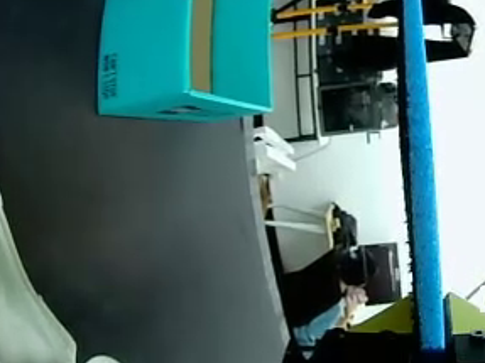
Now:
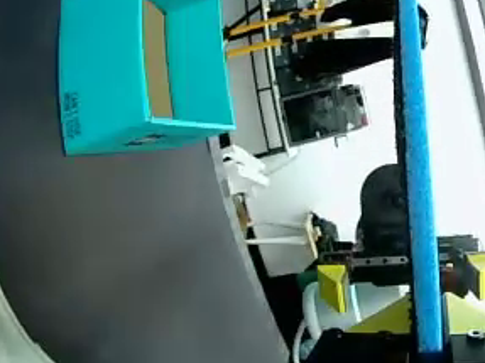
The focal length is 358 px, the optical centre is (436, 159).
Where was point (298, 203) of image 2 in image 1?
[322, 192]
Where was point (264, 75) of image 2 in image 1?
[305, 61]
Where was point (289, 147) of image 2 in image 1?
[321, 136]
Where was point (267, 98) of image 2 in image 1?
[306, 85]
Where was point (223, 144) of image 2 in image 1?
[256, 124]
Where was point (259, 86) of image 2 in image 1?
[299, 72]
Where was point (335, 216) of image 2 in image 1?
[357, 211]
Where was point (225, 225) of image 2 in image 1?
[247, 204]
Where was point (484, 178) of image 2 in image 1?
out of view
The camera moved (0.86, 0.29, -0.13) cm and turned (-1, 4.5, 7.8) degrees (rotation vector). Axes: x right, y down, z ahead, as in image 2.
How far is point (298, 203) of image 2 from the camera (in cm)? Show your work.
Same point in image 1: (322, 192)
Lens distortion: too large to triangulate
Depth by eye: about 294.0 cm
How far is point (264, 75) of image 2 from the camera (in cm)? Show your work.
Same point in image 1: (305, 61)
Lens distortion: too large to triangulate
Depth by eye: about 281.8 cm
